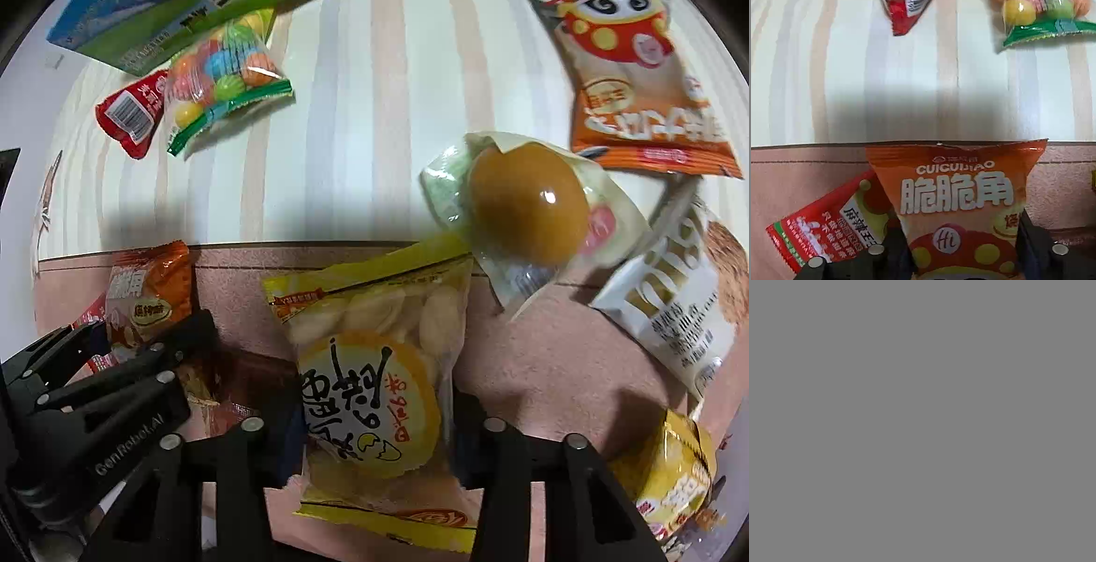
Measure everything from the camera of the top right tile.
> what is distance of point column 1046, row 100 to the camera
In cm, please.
13.9 cm.
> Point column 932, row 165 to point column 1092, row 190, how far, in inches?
5.4 in.
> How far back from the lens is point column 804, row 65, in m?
0.172 m.
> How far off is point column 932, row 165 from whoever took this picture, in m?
0.089 m.
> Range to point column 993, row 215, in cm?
7.7 cm.
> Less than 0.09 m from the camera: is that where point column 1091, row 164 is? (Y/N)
N.
